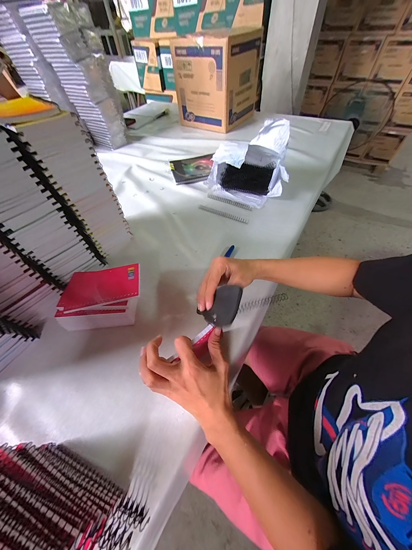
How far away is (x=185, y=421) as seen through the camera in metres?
0.284

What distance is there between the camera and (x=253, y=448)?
0.781 feet

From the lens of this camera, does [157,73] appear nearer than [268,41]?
No

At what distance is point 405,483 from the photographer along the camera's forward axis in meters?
0.159

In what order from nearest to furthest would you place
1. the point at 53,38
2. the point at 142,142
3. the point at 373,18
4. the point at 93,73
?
1. the point at 53,38
2. the point at 93,73
3. the point at 142,142
4. the point at 373,18

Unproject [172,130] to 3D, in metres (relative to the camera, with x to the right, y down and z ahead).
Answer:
(-0.170, -0.722, 0.972)

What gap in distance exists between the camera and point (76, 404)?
0.307 m

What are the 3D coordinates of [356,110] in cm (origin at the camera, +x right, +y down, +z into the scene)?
(123.3, -134.8, 159.1)

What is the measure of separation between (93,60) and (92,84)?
6.4 centimetres

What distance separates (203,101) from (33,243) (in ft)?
2.922

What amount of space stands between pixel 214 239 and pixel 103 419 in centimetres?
41.4

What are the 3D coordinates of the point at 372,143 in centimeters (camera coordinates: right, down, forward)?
(149.2, -117.8, 173.7)

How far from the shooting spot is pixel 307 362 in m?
0.425

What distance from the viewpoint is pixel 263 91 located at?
1.401 meters

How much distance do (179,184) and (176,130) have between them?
52.0 centimetres

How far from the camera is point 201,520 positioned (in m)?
0.735

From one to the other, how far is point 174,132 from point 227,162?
61.8 centimetres

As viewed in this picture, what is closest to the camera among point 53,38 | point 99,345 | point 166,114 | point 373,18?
point 99,345

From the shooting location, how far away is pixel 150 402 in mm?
301

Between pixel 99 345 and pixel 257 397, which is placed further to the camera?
pixel 257 397

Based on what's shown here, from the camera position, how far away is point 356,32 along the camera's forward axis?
1467 mm

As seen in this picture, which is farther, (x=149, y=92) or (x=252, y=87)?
(x=149, y=92)

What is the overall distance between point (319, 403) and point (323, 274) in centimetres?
20.6
